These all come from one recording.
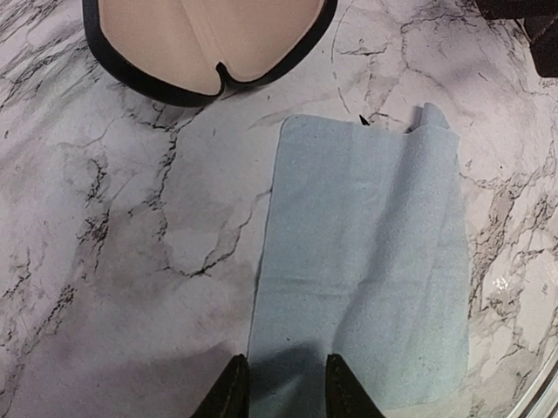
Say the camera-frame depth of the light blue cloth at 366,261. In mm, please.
107

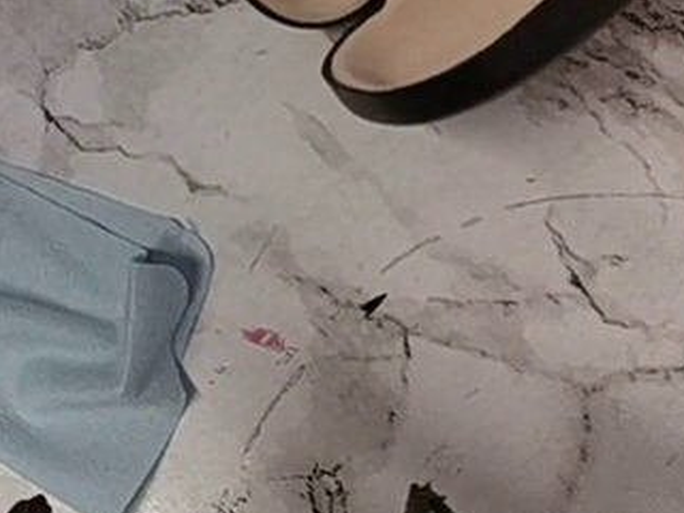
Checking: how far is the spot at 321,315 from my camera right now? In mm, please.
158

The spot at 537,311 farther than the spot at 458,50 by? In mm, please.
39

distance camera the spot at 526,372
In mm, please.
151

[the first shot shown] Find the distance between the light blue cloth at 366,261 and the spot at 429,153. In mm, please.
58

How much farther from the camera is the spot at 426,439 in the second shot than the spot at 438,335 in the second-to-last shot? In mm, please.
48

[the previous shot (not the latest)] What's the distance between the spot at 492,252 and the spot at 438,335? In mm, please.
48

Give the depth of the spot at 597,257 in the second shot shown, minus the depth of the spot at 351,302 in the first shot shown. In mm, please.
50

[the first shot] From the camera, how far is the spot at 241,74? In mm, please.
110

